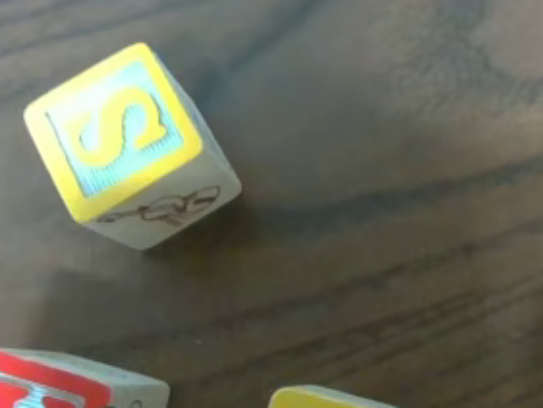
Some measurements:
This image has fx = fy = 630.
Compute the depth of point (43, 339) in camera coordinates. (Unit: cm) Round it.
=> 16 centimetres
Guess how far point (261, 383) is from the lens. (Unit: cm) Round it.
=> 14 centimetres
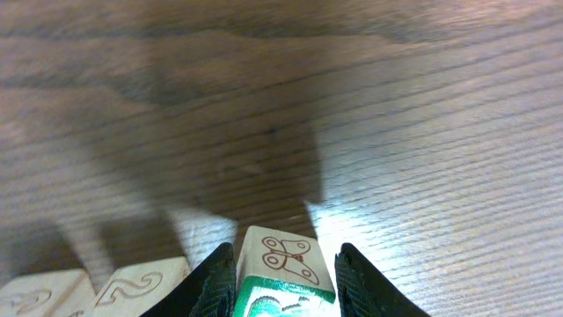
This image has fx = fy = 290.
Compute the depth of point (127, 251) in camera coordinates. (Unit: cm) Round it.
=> 11 centimetres
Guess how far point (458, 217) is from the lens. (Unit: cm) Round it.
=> 12 centimetres
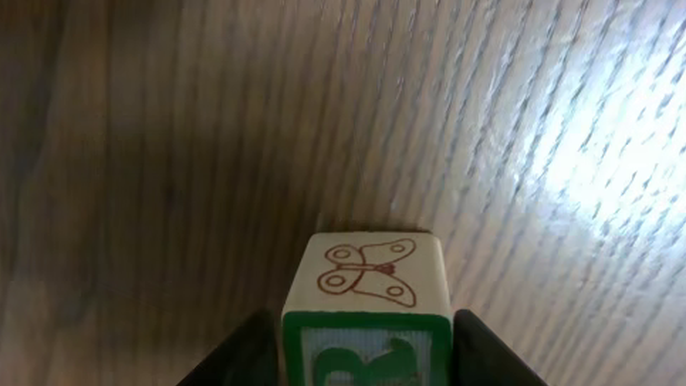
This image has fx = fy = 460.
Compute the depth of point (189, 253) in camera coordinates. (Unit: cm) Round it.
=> 12 centimetres
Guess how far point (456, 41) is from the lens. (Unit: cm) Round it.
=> 9 centimetres
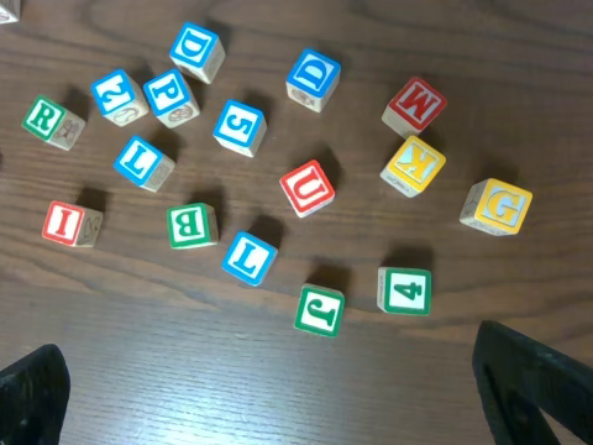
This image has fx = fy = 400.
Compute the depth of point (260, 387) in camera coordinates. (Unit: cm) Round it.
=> 31 centimetres
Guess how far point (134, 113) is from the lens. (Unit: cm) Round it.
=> 32 centimetres
